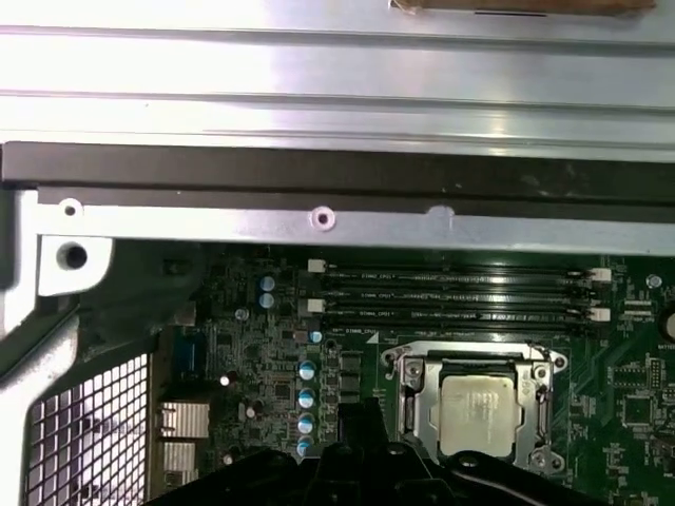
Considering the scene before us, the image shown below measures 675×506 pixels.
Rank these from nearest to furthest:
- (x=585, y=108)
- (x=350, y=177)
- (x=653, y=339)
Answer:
(x=350, y=177), (x=653, y=339), (x=585, y=108)

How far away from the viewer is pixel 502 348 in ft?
0.746

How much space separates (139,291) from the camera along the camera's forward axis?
0.127 m

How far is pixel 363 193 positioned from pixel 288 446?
0.623 feet

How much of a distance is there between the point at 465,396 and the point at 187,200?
190mm

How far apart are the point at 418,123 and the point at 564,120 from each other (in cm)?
9.1

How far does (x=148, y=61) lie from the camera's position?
0.254 m

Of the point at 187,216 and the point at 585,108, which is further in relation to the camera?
the point at 585,108

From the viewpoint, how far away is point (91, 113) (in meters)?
0.256

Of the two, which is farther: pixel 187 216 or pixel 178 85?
pixel 178 85

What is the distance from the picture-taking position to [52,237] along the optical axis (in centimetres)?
8.5

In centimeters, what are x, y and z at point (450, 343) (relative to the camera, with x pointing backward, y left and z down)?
(-22.8, -6.3, 4.7)

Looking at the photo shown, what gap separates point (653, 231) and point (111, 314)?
13.3 cm

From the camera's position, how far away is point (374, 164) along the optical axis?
0.264 ft

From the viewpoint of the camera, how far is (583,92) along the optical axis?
0.256 metres

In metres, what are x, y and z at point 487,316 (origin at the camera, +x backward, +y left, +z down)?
(-0.228, -0.083, 0.032)

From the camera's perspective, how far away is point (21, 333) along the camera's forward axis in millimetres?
89
